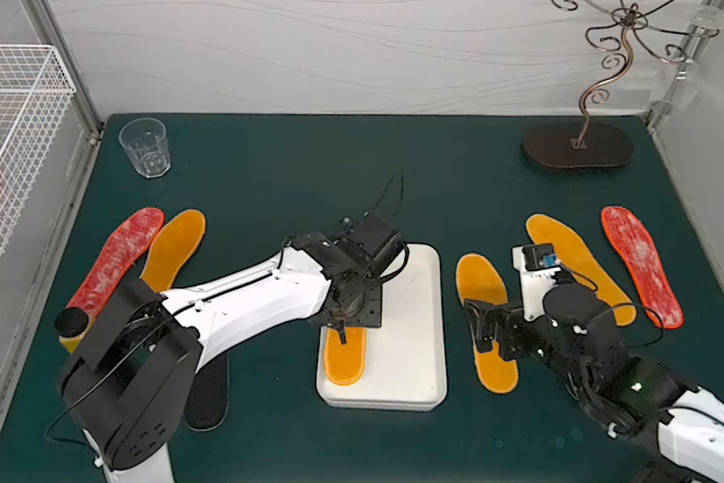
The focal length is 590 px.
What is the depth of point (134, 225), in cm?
107.0
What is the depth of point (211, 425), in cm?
83.5
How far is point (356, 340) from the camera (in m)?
0.87
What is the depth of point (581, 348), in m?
0.63
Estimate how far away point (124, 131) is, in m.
1.10
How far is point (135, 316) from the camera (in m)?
0.48
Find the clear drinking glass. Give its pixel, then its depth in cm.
(144, 138), 115.9 cm
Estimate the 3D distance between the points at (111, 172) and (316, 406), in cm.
61.6
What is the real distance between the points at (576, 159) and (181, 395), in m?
0.93
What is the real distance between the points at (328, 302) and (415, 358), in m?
0.34
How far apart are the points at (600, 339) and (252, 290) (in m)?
0.36
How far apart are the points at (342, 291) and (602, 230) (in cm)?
63.1
